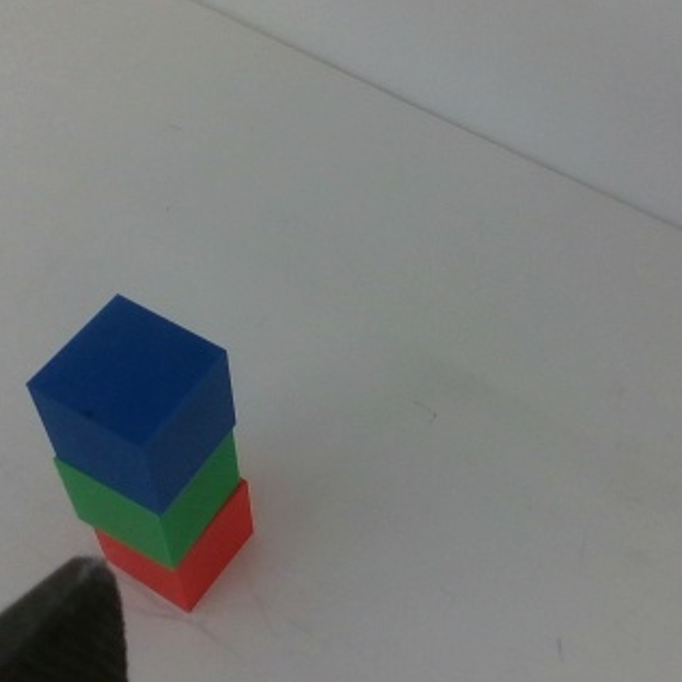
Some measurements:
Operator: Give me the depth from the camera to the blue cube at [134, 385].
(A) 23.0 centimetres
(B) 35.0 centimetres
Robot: B
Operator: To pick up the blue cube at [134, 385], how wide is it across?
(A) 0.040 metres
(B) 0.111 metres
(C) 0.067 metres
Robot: C
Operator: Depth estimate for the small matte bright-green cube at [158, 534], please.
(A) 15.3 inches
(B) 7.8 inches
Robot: A
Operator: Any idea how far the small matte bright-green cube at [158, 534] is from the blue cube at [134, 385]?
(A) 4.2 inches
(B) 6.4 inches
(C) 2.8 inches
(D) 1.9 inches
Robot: C
